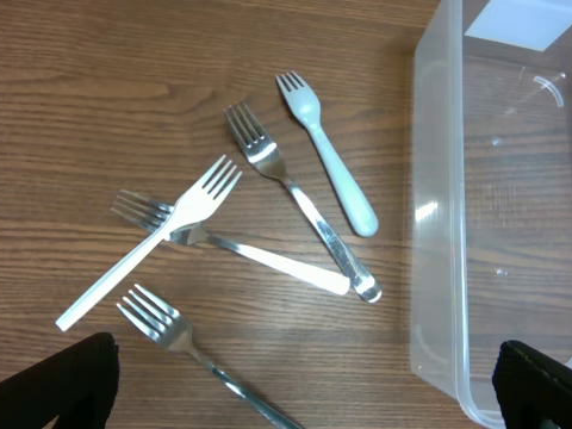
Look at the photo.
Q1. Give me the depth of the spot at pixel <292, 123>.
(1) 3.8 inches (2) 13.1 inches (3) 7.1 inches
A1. 2

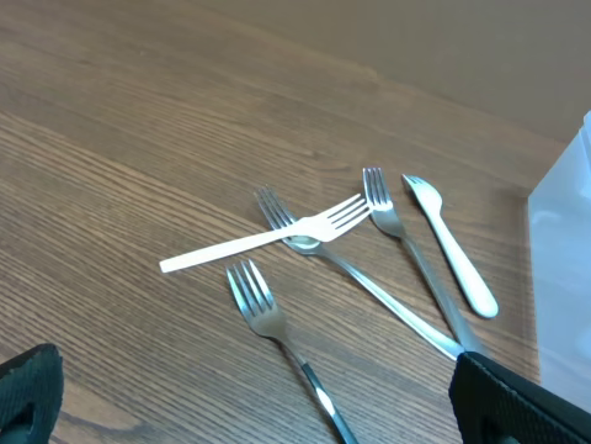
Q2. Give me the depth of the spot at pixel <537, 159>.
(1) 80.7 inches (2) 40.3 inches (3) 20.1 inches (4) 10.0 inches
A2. 3

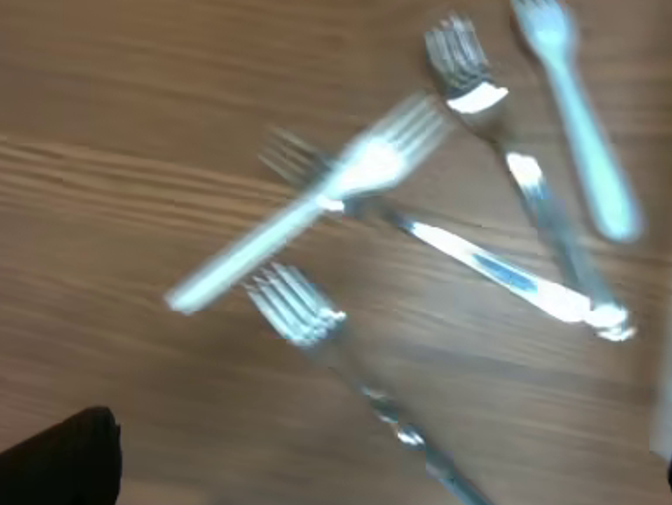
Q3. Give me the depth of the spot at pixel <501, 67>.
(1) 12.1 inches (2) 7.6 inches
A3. 1

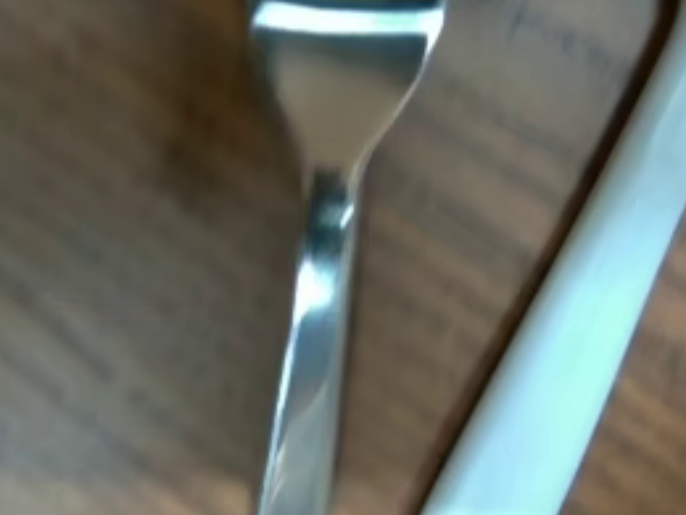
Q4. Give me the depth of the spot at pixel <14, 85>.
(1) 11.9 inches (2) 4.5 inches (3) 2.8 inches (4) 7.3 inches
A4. 2

